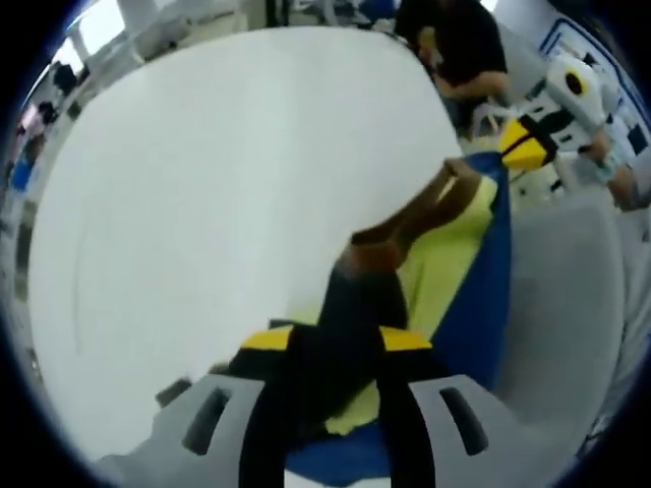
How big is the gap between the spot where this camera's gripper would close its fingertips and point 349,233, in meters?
0.086

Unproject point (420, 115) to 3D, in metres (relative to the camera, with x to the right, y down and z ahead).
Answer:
(0.117, -0.167, 0.242)

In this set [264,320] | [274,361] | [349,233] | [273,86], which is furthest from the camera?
[273,86]

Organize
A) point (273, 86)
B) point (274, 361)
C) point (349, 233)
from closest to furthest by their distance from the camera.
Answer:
point (274, 361) → point (349, 233) → point (273, 86)

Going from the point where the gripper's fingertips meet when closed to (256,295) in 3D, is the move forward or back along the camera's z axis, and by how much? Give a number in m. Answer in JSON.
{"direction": "forward", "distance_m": 0.044}

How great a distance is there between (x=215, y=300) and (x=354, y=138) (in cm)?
21.4

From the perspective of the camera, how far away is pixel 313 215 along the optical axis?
191mm

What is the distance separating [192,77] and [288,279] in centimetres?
40.2

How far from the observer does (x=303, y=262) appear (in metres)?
0.179

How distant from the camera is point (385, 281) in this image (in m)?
0.135

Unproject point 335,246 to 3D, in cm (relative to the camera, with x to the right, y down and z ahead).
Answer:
(0.1, 0.7, 18.5)

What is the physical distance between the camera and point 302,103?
23.1 centimetres

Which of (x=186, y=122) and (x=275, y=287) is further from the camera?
(x=186, y=122)

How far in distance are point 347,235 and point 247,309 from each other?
0.107 m

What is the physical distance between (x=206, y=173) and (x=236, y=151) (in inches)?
1.56

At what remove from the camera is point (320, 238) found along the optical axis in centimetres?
18.6

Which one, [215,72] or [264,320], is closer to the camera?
[264,320]

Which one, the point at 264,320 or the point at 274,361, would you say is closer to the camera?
the point at 274,361

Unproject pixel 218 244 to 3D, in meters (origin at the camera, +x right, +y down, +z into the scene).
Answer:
(-0.105, 0.005, 0.177)

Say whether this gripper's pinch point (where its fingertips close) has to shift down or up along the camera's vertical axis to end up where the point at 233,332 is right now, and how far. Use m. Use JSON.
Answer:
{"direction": "down", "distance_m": 0.029}

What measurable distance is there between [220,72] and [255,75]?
83mm

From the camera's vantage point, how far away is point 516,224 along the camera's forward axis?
0.583 ft

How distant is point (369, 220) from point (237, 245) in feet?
0.396

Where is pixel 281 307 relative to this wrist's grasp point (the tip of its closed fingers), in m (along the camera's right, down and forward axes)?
(-0.040, 0.006, 0.043)

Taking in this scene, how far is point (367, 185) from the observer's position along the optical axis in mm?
204

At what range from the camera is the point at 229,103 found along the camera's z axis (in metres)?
0.226

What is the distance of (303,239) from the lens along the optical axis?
185 mm
